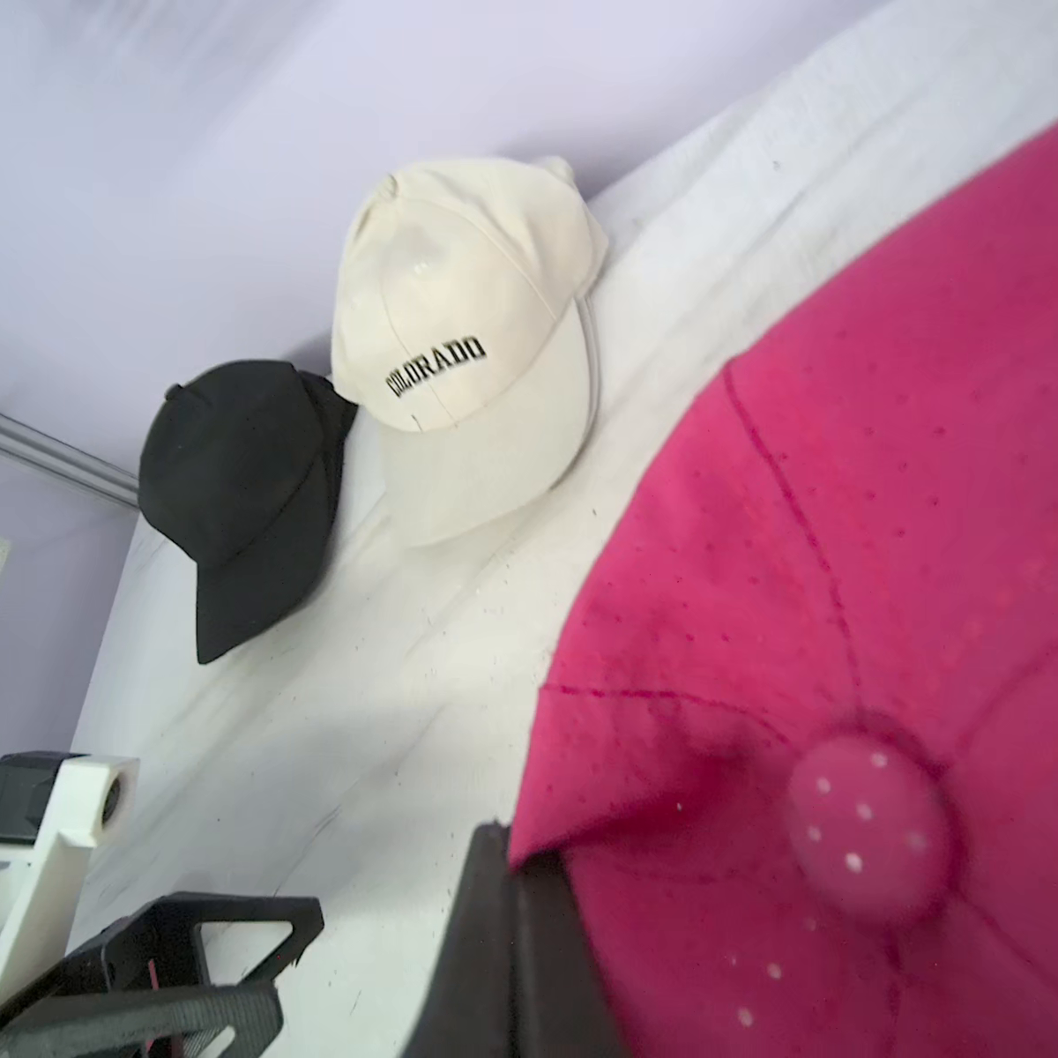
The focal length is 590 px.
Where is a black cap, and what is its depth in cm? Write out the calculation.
Position in the image: (243, 450)
Opposite edges: (203, 663), (262, 360)
Apparent size = √((262 − 203)² + (663 − 360)²) = 309 px
True size ≈ 23.7 cm
Depth = focal length × true size / apparent size = 590 × 23.7 / 309 = 45.3 cm
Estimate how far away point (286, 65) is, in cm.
40.8
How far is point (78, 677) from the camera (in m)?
0.717
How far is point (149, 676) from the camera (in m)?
0.602
